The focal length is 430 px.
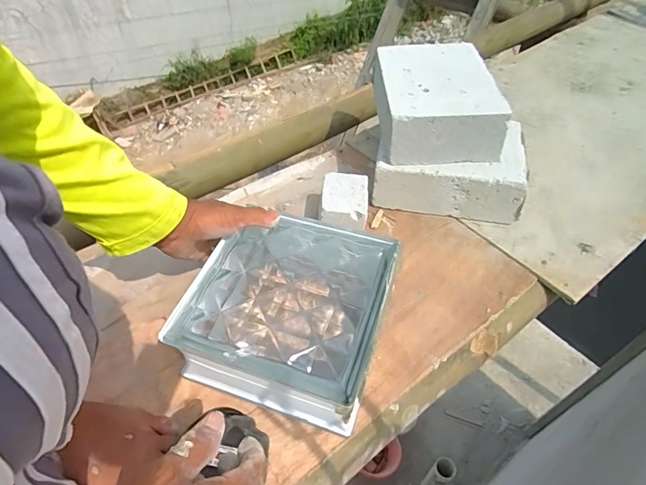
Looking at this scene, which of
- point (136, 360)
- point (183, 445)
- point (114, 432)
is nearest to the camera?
point (183, 445)

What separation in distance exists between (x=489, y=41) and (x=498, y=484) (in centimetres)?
188.2

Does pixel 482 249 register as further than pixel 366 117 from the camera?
No

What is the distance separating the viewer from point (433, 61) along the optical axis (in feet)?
2.00

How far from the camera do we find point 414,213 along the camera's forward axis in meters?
0.63

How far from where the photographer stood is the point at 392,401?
0.45 meters

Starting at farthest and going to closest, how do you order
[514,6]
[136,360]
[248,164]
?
1. [514,6]
2. [248,164]
3. [136,360]

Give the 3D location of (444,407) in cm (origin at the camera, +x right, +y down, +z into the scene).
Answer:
(66.6, 90.7, 241.2)

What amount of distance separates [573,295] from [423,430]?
2071mm

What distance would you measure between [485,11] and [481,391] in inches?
75.63

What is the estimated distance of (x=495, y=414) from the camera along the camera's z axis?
2330mm

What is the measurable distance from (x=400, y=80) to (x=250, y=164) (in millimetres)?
299

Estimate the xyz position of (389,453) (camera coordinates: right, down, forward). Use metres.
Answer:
(0.304, 0.979, 2.023)

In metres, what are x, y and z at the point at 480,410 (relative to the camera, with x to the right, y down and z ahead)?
(0.838, 0.898, 2.353)

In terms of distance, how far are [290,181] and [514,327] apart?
373mm

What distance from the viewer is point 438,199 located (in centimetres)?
60.1

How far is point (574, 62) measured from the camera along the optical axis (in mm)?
891

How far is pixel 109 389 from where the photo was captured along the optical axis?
45.0 cm

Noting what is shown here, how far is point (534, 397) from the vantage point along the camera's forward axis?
242.1 centimetres

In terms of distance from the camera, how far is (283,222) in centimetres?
49.3

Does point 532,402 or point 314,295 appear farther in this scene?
point 532,402

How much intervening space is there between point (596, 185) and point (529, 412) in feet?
6.67

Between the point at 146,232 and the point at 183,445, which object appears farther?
the point at 146,232
